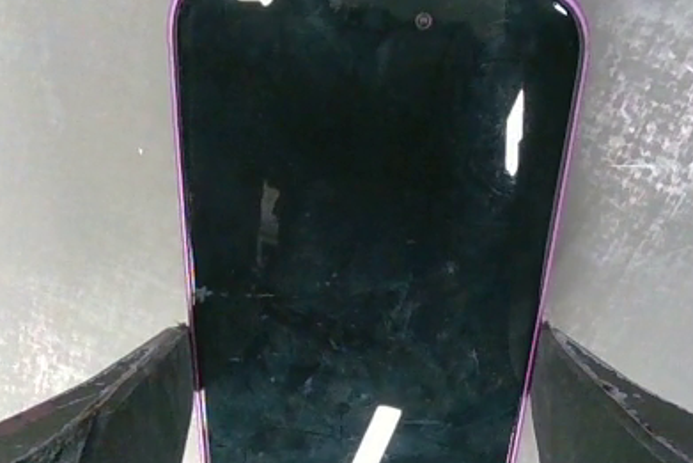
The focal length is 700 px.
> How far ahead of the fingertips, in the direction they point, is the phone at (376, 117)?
2.0 centimetres forward.
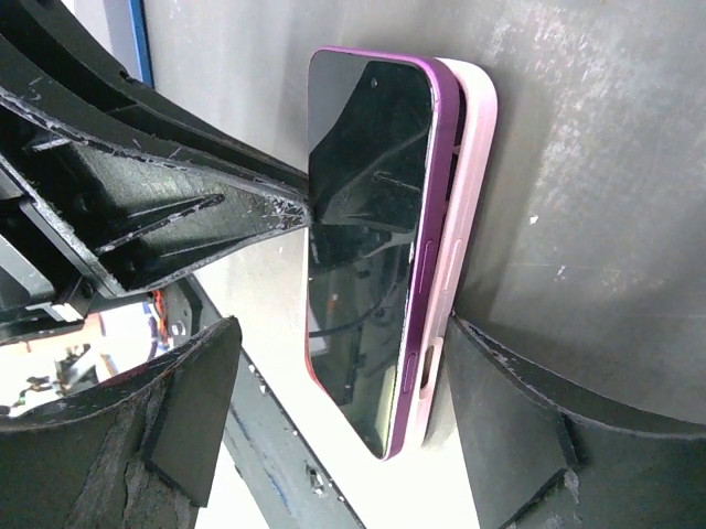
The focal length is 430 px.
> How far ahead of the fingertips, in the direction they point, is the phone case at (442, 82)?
2.3 centimetres forward.
